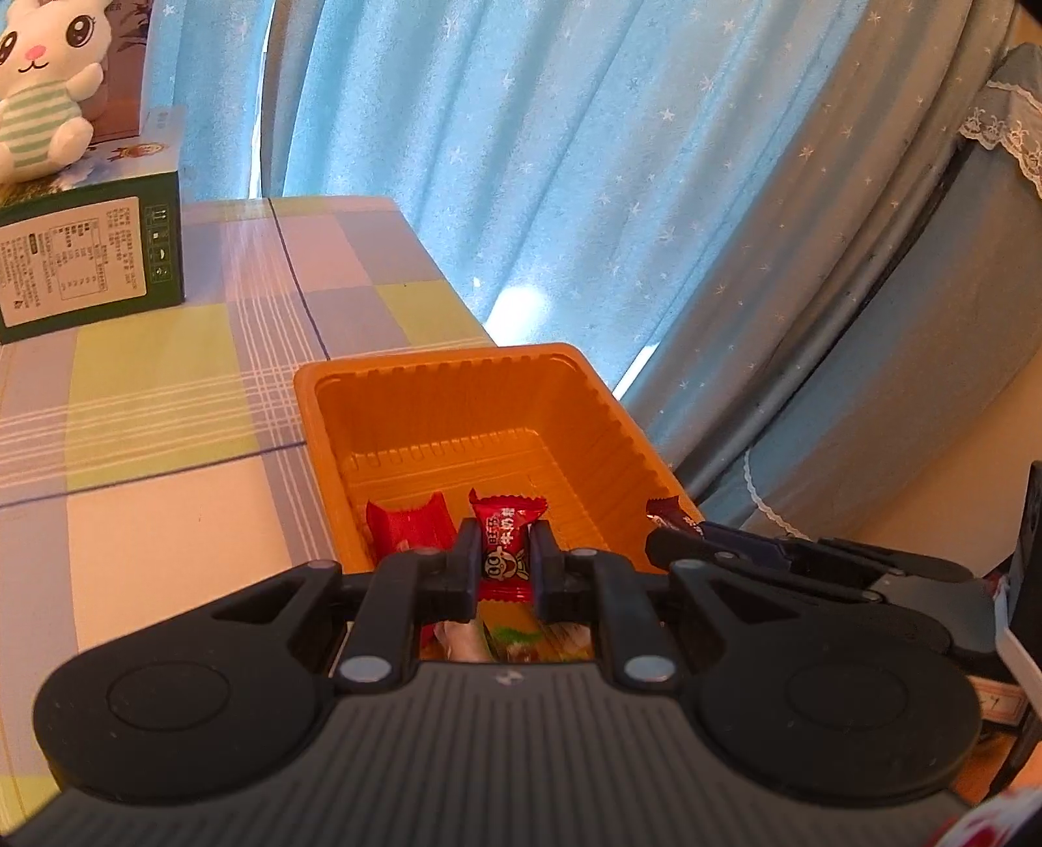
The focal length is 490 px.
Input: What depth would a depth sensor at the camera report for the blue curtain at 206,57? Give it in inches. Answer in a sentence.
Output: The blue curtain at 206,57 sits about 14.8 inches away.
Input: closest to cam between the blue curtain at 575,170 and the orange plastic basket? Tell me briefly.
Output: Going with the orange plastic basket.
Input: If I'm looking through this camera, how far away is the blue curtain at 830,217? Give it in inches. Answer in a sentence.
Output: The blue curtain at 830,217 sits about 31.0 inches away.
